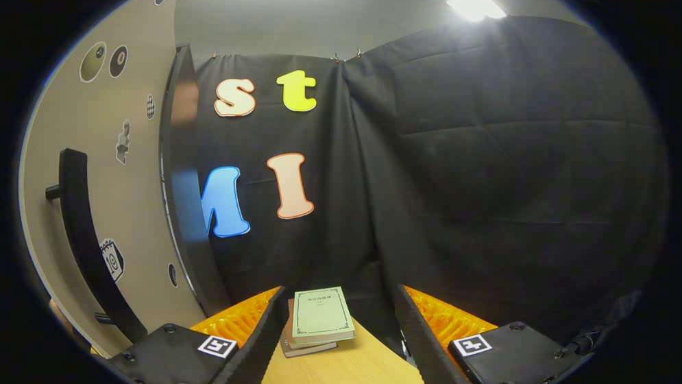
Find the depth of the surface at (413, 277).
About 0.774 meters.
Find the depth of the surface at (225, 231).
About 0.721 meters.
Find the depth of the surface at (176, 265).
About 0.290 meters.
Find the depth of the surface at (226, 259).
About 0.711 meters.
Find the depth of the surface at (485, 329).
About 0.072 meters.
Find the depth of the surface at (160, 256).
About 0.242 meters.
